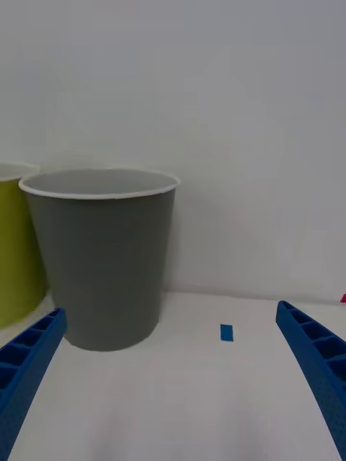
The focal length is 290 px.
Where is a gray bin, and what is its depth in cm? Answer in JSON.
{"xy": [101, 266], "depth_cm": 34.1}
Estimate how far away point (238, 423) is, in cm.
30.8
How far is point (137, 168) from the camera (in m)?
0.484
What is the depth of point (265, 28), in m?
0.393
